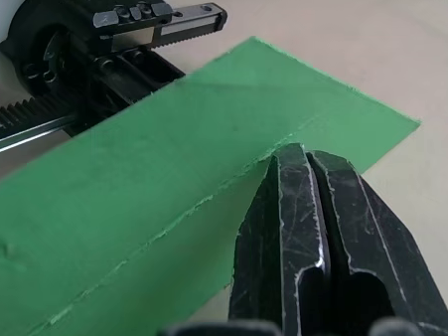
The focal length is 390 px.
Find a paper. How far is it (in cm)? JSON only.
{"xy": [98, 247], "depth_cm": 9.7}
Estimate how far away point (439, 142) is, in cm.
14.1
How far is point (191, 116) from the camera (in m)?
0.123
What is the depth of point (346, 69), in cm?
19.0
